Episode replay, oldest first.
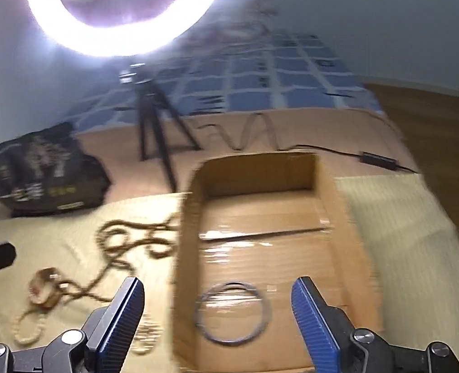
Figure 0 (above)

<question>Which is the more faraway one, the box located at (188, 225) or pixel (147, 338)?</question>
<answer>box located at (188, 225)</answer>
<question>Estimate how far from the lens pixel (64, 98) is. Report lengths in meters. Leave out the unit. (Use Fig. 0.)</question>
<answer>0.872</answer>
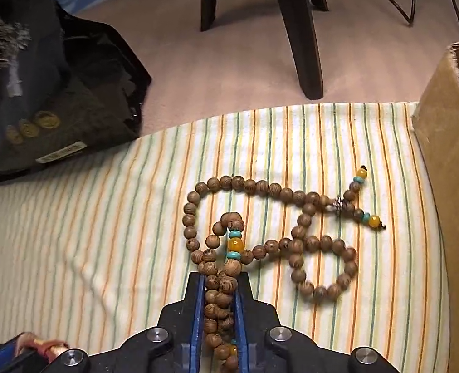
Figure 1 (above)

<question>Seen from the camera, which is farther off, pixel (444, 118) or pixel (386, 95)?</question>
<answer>pixel (386, 95)</answer>
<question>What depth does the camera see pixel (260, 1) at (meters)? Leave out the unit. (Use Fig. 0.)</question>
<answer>0.913</answer>
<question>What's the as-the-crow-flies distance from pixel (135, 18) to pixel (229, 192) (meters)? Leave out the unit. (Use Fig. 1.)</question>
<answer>0.256</answer>
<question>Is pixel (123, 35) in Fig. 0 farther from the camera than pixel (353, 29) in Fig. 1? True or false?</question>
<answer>True.</answer>
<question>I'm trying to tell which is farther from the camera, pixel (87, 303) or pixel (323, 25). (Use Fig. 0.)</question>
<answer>pixel (323, 25)</answer>
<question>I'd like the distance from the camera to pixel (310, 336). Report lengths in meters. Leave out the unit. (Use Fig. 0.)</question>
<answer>0.084</answer>
